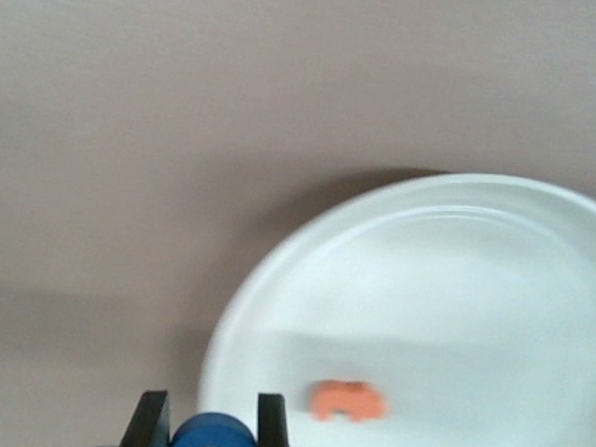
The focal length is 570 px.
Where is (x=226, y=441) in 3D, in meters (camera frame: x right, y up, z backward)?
(-0.019, -0.057, -0.147)

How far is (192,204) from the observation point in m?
0.234

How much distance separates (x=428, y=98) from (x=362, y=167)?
37mm

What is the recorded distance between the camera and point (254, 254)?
0.241 m

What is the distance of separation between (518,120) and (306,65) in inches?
3.45

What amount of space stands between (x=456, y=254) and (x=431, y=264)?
0.011 metres

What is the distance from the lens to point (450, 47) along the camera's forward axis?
0.736 feet

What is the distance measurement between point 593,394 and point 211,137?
7.92 inches

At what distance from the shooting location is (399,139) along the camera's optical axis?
0.762 ft

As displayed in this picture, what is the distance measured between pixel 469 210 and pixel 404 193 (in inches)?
1.22

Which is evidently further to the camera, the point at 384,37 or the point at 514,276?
the point at 514,276

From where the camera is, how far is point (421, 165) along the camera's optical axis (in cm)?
23.6

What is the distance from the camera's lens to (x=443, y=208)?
0.231 m

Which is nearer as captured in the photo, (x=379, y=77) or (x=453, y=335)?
(x=379, y=77)

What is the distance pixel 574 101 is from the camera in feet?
0.765

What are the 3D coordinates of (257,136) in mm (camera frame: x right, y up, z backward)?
(-16, 35, -228)

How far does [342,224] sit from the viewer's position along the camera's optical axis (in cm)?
22.1

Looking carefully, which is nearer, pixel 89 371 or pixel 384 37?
pixel 384 37

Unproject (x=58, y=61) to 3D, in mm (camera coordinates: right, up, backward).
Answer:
(-94, 63, -215)

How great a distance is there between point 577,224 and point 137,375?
19.5cm

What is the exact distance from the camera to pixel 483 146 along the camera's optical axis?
9.27 inches
